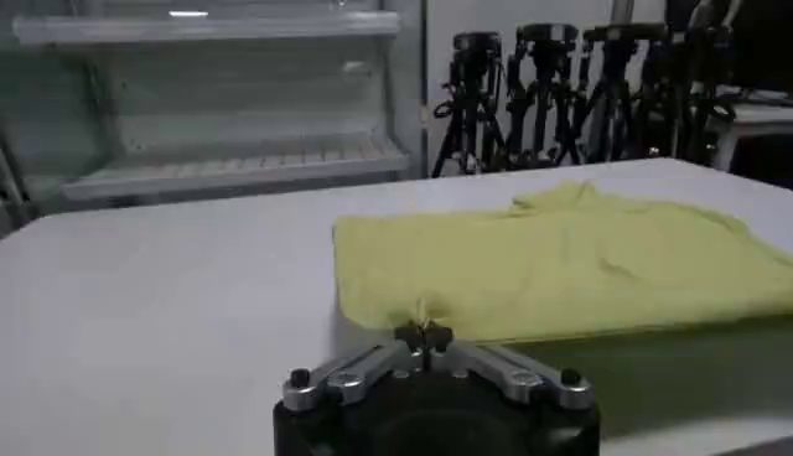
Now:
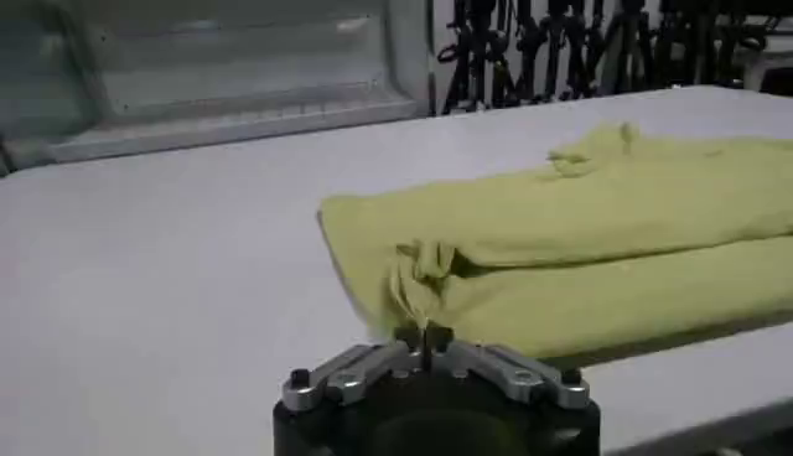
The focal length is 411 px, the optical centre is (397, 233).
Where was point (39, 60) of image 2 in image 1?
[64, 103]
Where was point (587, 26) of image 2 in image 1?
[573, 89]
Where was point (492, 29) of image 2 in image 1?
[483, 90]
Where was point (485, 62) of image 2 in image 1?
[476, 121]
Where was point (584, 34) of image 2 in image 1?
[570, 95]
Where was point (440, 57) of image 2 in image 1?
[436, 112]
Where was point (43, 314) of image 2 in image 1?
[67, 360]
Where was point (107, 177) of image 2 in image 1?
[122, 226]
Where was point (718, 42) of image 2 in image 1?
[693, 109]
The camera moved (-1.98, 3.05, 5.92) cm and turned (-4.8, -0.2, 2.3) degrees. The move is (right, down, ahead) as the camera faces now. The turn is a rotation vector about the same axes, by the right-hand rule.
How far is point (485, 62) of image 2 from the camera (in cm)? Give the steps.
In image 1: (476, 121)
Lens distortion: small
Without the rotation = (476, 121) rotated by (4.8, 0.2, -2.3) degrees = (474, 80)
Disparity in y = 80 - 62 = 18 px
Pixels from centre = 80 - 233 = -153 px
Depth = (focal length · move down - pixels from centre · move ahead) / disparity = (411 · 3.05 - (-153) · 5.92) / 18 = (1253.55 - (-905.76)) / 18 = 2159.31 / 18 = 120.0 cm
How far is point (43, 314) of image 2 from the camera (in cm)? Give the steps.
In image 1: (67, 360)
Lens distortion: small
Without the rotation = (67, 360) rotated by (4.8, 0.2, -2.3) degrees = (81, 336)
Disparity in x = 81 - 43 = 38 px
Pixels from centre = 81 - 397 = -316 px
Depth = (focal length · move right - pixels from centre · move ahead) / disparity = (411 · (-1.98) - (-316) · 5.92) / 38 = (-813.78 - (-1870.72)) / 38 = 1056.94 / 38 = 27.8 cm
